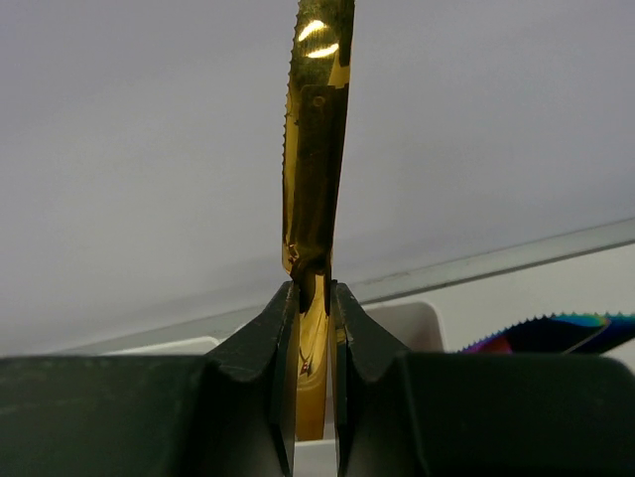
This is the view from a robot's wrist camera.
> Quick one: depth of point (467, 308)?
30.3 centimetres.
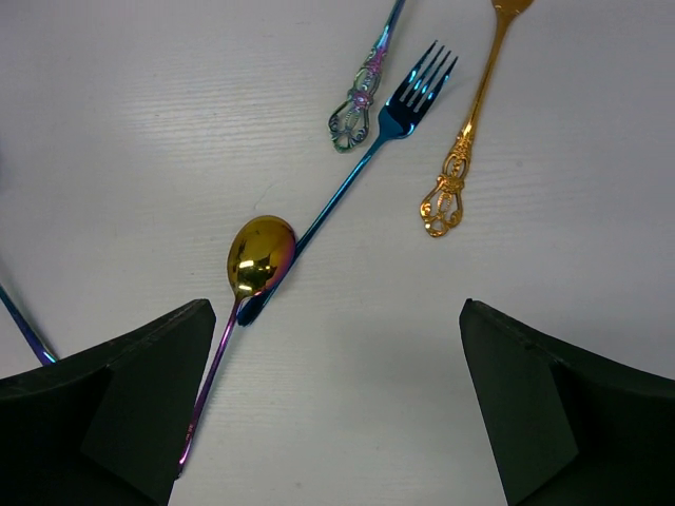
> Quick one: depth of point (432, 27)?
24.7 centimetres.
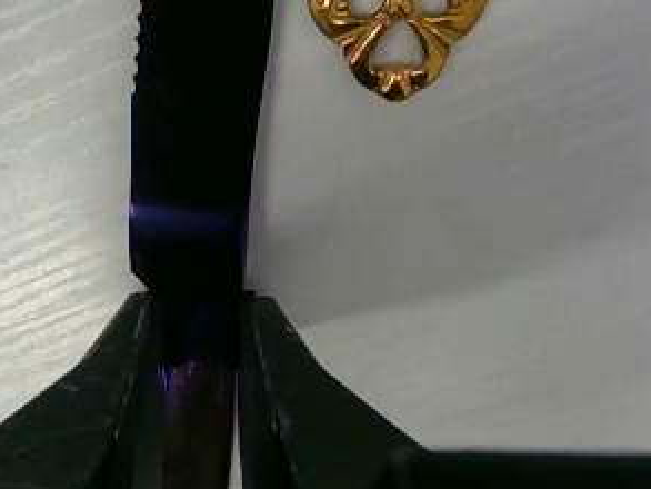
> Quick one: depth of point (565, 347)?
15.8 centimetres.
